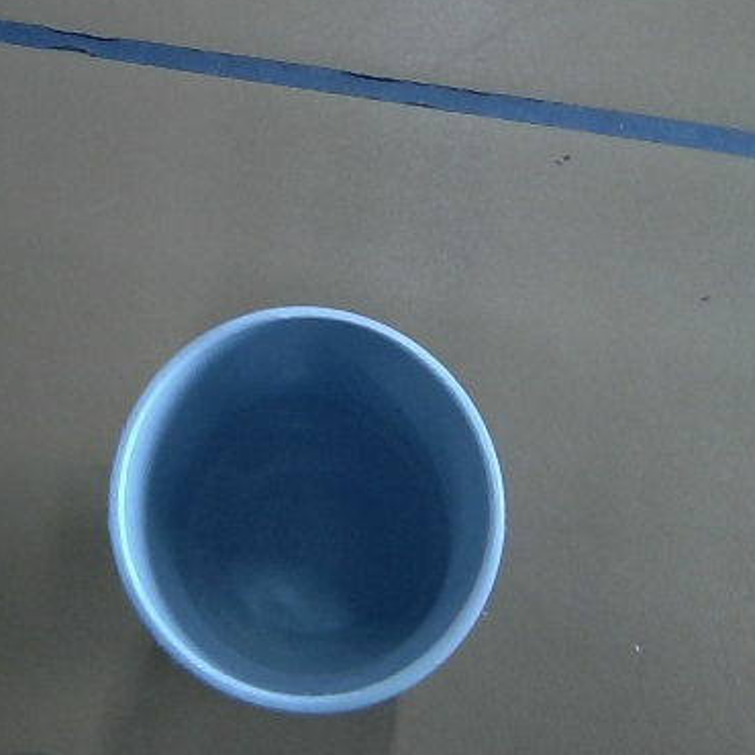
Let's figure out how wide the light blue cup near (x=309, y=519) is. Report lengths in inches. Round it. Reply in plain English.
To grasp the light blue cup near (x=309, y=519), the gripper must open about 3 in.
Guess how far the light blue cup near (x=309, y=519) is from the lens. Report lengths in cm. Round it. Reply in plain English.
The camera is separated from the light blue cup near (x=309, y=519) by 28 cm.
